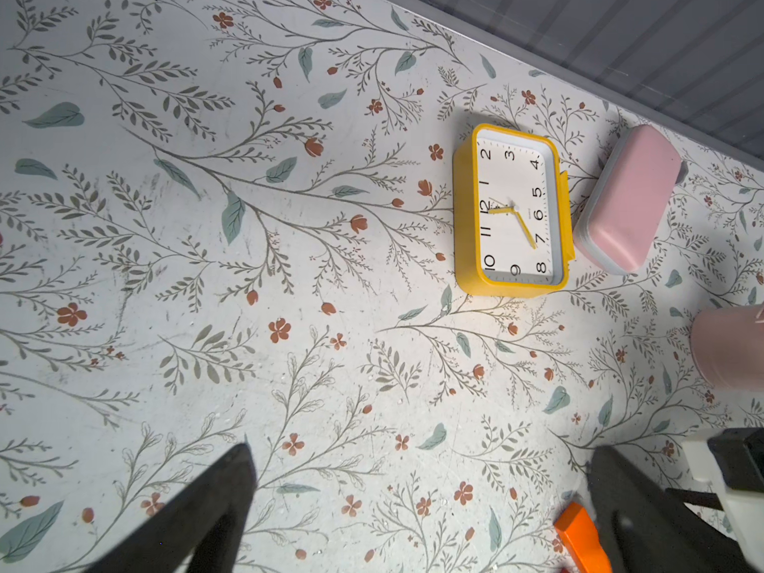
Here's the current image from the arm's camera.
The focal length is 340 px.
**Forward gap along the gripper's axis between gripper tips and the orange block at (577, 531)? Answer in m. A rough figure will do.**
0.10

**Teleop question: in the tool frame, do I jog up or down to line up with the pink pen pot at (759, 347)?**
down

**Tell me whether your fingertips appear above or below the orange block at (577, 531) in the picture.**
above

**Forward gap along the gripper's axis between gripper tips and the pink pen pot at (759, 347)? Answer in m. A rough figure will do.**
0.21

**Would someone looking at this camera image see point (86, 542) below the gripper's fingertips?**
yes

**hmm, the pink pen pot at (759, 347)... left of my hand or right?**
right

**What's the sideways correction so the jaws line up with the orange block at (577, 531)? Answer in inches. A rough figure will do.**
right by 5

